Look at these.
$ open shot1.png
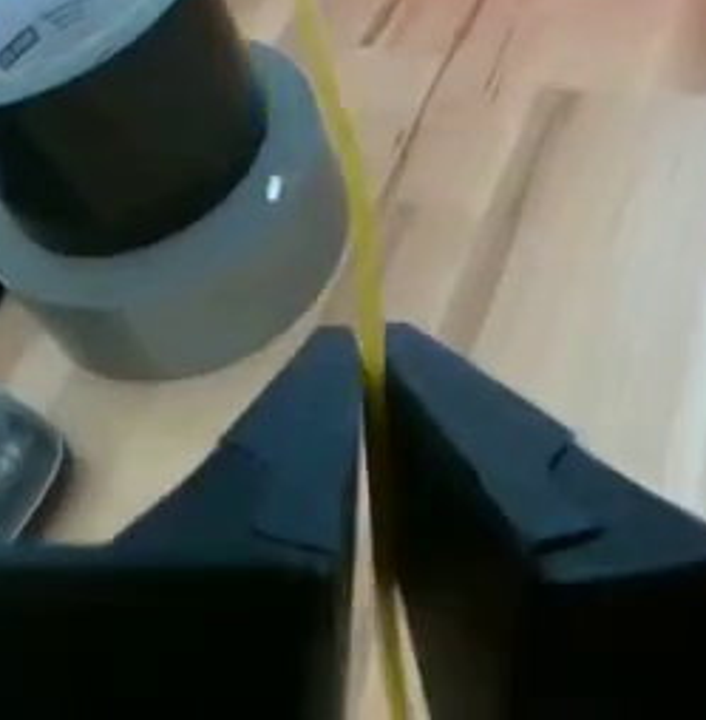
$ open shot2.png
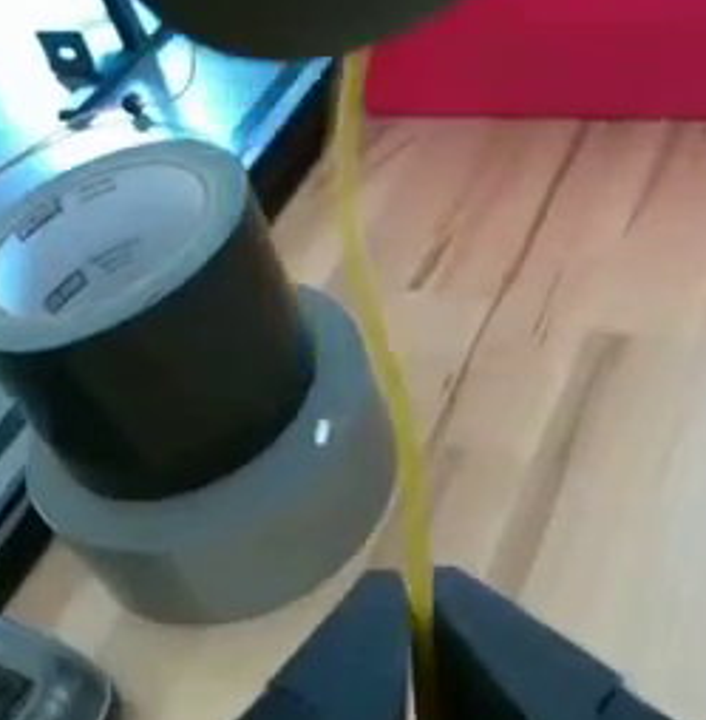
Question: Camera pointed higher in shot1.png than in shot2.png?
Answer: no

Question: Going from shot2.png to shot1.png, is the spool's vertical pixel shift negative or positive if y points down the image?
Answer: negative

